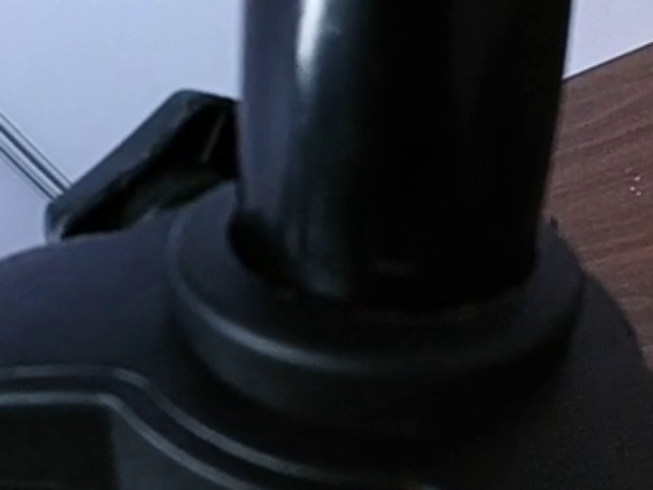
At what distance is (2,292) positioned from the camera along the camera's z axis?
6.1cm

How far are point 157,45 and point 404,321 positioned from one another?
0.614m

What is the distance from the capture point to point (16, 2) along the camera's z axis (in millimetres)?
621

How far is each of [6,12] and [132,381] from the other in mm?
725

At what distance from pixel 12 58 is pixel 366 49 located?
30.12 inches

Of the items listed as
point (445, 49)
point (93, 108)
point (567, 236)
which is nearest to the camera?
point (445, 49)

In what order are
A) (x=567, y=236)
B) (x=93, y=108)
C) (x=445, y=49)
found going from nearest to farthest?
(x=445, y=49) → (x=567, y=236) → (x=93, y=108)

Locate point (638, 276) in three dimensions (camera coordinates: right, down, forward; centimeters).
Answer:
(16.9, 2.0, 32.9)

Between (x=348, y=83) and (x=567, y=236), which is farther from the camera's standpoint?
(x=567, y=236)

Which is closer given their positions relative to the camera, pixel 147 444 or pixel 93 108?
pixel 147 444

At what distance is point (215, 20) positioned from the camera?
57.0cm

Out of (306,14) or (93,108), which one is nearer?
(306,14)

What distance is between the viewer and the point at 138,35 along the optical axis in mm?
610

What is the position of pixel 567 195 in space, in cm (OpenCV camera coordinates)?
(15.7, -2.9, 40.8)

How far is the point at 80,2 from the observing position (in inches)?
23.59

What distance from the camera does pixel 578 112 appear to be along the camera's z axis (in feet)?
1.486

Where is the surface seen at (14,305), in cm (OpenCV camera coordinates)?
(-3.0, 0.7, 6.0)

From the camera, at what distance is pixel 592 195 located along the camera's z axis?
392 millimetres

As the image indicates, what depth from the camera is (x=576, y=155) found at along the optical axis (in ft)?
1.398

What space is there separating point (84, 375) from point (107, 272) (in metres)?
0.013

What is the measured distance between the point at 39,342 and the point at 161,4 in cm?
58.1

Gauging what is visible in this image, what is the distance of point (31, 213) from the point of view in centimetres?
79.9
